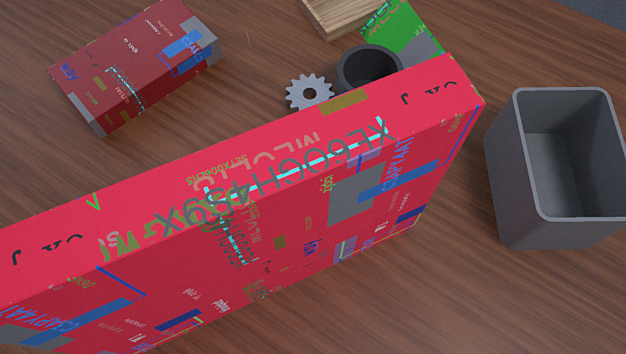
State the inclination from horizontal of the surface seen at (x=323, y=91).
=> about 0 degrees
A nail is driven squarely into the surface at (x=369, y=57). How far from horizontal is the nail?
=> about 2 degrees
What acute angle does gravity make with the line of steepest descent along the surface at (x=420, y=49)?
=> about 45 degrees
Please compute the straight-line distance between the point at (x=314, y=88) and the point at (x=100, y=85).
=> about 18.4 cm
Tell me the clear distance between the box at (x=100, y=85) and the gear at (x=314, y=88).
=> about 7.5 cm
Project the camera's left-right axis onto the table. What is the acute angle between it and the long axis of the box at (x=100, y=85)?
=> about 41 degrees
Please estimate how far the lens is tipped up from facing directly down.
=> about 24 degrees
